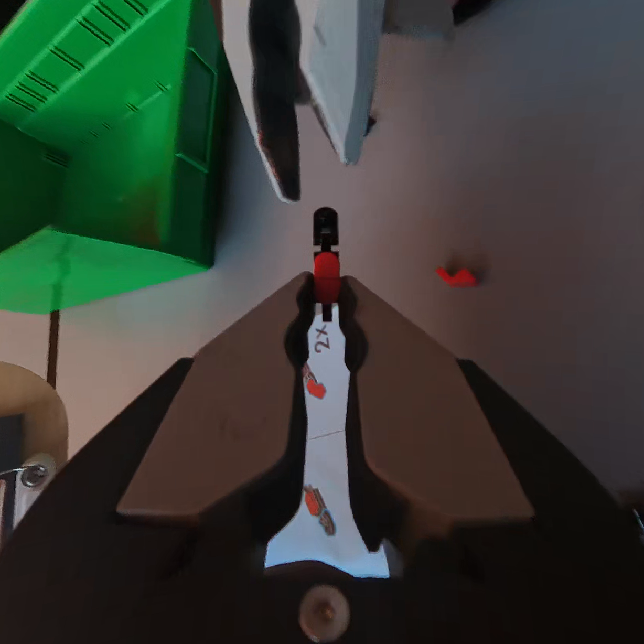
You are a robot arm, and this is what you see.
Q: Which is the more faraway one, the spot at column 24, row 109 or the spot at column 117, row 401?
A: the spot at column 24, row 109
Q: How far is the spot at column 117, row 401 from the spot at column 395, row 468?
A: 30.8 cm
Q: does the camera sit more than 3 cm from the spot at column 395, row 468
A: yes
